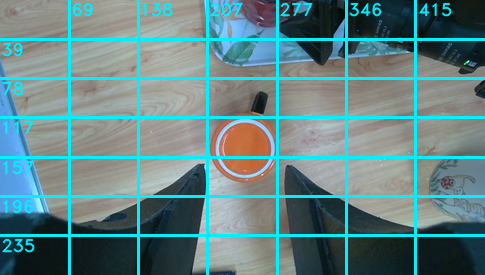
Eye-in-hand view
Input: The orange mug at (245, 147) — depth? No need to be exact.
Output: 29 cm.
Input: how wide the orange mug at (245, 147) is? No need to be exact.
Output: Close to 8 cm.
